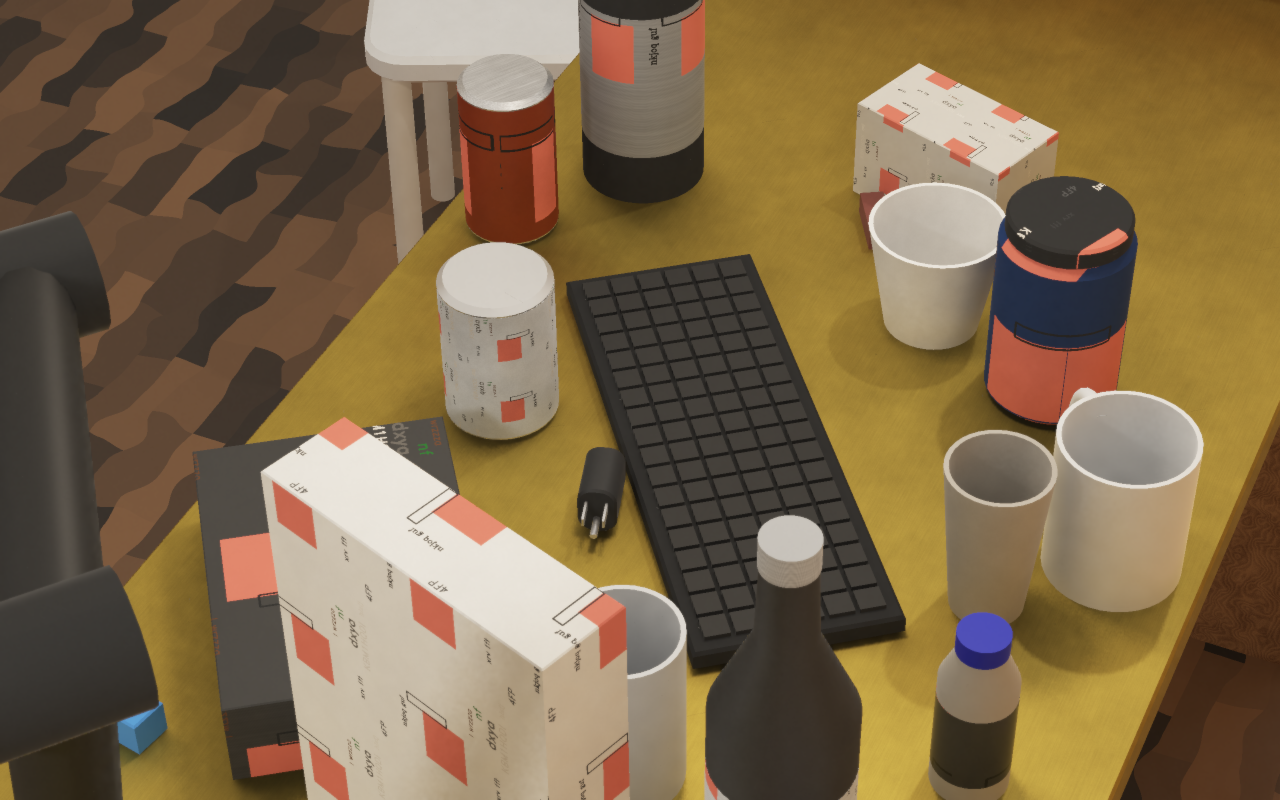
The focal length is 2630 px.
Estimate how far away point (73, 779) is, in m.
0.944
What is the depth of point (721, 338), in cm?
174.5
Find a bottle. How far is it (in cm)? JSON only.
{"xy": [975, 712], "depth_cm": 141.5}
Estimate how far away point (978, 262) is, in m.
1.701
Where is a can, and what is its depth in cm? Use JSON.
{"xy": [498, 340], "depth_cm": 163.7}
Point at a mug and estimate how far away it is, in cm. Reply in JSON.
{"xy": [1114, 522], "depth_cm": 153.0}
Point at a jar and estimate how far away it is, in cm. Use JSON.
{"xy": [1059, 295], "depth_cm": 162.5}
